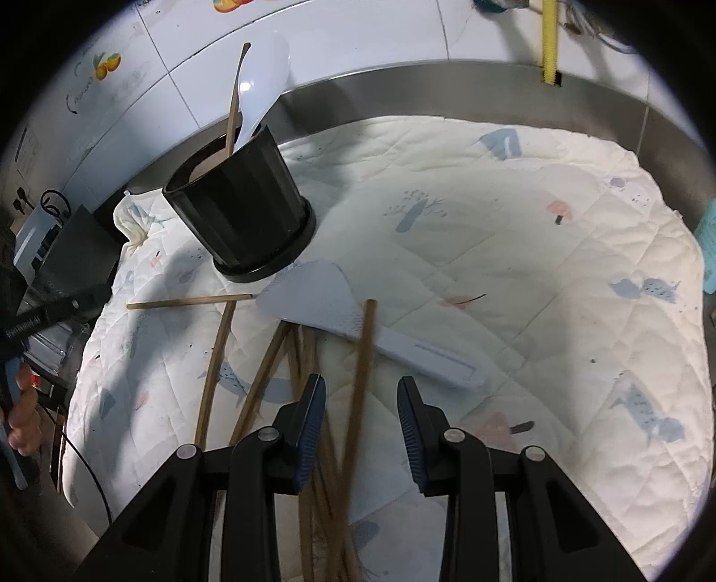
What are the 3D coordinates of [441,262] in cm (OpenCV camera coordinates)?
(6.0, -3.5, 19.4)

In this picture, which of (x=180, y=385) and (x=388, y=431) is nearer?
(x=388, y=431)

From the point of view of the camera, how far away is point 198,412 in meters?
0.178

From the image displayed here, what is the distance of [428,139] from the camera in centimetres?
24.4

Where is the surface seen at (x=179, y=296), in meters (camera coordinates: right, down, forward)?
(-0.198, -0.015, 0.256)

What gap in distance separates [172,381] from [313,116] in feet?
1.018

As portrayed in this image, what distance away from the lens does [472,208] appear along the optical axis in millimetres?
213

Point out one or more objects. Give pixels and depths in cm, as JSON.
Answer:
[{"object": "lone chopstick", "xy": [188, 302], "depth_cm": 24.5}, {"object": "white plastic spoon", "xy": [264, 90], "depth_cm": 15.6}, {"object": "cloth", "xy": [537, 268], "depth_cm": 17.0}, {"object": "white rice paddle", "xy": [339, 305], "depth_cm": 19.6}, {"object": "black ribbed utensil holder", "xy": [246, 210], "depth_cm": 18.3}]

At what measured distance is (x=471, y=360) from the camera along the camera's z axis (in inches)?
5.99

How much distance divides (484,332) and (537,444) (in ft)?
0.252

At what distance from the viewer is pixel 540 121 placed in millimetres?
216

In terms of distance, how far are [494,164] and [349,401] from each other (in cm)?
26.3

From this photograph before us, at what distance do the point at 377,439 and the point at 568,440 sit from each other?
0.374 feet

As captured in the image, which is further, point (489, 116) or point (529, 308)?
point (489, 116)

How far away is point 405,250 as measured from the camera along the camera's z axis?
20.8 cm

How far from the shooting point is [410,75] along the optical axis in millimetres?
205

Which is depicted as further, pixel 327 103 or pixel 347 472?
pixel 327 103

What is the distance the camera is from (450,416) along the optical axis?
0.139 m
